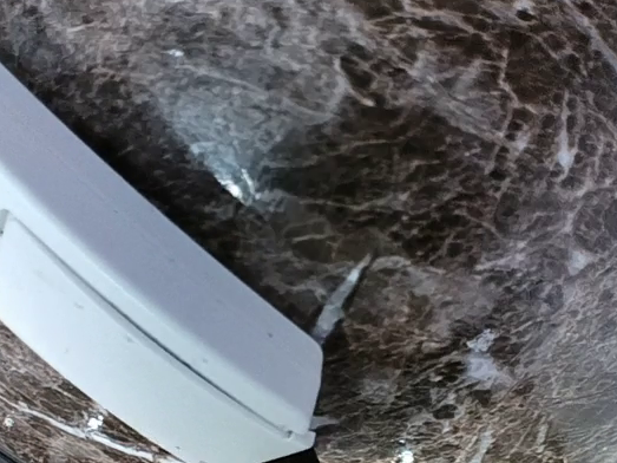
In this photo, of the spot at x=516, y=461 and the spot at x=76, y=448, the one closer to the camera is the spot at x=516, y=461.
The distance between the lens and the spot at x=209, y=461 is 2.8 inches.
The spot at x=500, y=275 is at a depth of 2.7 inches.
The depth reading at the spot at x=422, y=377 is 3.2 inches.
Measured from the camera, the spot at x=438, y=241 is 2.6 inches away.
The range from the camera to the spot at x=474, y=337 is 2.9 inches.
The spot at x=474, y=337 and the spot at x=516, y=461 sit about 2.2 inches from each other.
